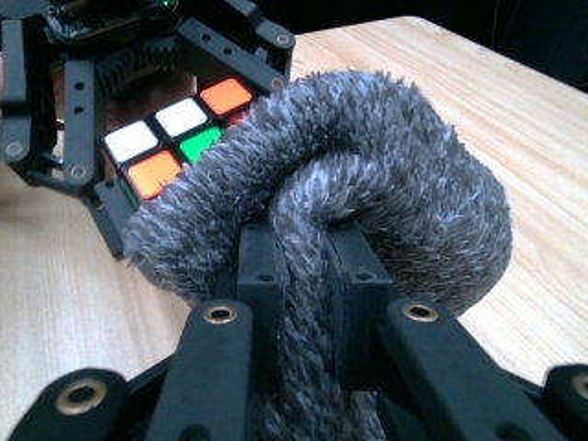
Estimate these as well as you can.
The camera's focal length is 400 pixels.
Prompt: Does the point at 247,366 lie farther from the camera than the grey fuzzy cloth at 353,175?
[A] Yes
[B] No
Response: B

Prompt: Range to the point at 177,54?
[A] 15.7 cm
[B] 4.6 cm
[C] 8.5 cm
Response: A

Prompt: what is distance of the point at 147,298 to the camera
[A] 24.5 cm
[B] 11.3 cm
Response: A

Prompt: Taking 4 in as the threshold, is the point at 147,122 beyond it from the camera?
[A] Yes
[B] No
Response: A

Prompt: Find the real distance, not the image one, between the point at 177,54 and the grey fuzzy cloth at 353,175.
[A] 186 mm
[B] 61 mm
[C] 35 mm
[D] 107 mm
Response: D

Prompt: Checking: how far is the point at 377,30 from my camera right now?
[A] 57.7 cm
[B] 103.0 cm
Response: A

